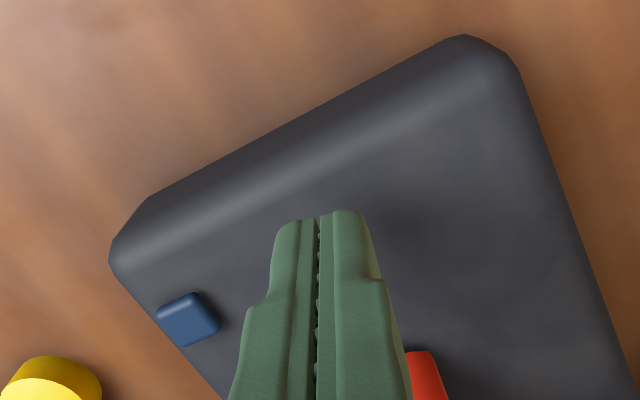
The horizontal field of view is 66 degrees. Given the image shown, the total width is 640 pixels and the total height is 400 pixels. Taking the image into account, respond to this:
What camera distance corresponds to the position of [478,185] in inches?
5.85

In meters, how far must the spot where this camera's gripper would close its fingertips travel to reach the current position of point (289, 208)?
0.014

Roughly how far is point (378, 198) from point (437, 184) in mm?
18

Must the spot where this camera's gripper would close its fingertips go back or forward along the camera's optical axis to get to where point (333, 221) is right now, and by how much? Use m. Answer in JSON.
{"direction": "back", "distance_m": 0.028}

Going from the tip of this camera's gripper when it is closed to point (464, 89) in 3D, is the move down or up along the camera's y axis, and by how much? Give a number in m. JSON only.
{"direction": "up", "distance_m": 0.036}

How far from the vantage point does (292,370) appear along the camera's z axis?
0.079 m

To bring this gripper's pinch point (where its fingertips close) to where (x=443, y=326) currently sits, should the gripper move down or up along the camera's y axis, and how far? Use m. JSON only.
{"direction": "down", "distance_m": 0.039}

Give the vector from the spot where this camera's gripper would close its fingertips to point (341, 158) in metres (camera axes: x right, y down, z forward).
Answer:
(0.004, -0.017, 0.001)

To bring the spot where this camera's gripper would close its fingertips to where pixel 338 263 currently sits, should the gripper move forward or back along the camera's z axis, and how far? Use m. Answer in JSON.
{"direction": "back", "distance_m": 0.044}

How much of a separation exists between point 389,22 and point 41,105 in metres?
0.136

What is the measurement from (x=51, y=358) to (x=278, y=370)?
0.219 metres

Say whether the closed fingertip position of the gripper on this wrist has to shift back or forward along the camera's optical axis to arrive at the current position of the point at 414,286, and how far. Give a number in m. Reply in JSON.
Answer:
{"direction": "forward", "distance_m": 0.019}

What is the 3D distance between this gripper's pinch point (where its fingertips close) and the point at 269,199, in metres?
0.020

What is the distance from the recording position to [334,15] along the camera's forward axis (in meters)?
0.175

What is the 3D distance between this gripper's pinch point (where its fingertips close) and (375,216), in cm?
1.7

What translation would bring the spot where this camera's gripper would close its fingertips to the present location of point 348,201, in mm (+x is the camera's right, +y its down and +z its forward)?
(6, -5, 6)

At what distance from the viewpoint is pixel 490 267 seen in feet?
0.530

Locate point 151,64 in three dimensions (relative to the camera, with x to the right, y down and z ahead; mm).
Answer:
(-63, -50, 184)

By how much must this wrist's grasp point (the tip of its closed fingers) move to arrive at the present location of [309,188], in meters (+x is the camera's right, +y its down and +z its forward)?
(-0.006, -0.008, 0.004)

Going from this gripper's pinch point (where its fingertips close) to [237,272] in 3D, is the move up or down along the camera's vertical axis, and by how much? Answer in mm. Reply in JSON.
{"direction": "down", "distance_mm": 19}
